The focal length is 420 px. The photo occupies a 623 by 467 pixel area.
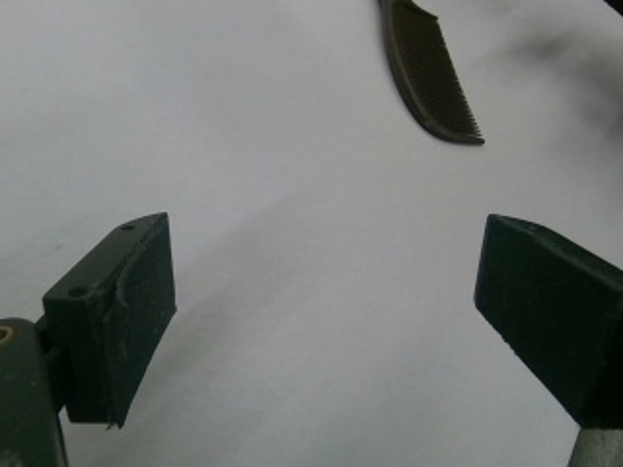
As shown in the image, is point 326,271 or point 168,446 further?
point 326,271

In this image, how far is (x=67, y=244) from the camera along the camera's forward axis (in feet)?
0.44

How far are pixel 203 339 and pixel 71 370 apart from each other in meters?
0.08

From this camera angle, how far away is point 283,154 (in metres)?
0.19

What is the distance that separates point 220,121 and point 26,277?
9.9 centimetres

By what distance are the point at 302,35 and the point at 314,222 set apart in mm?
120

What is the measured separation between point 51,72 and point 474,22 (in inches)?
11.82

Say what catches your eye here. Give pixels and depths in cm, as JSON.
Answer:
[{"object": "comb", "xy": [433, 72], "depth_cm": 26.2}]

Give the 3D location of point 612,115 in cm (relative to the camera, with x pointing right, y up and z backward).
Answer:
(23.7, 9.3, -35.0)

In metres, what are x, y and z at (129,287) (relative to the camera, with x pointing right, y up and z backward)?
(-0.032, -0.009, -0.071)

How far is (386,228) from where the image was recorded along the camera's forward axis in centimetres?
19.7

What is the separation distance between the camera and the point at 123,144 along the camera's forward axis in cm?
15.8

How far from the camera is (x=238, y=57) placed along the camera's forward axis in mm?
207

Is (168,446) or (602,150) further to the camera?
(602,150)

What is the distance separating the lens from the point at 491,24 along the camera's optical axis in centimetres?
34.0

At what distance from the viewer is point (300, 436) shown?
139 mm

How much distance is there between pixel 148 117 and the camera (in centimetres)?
16.9
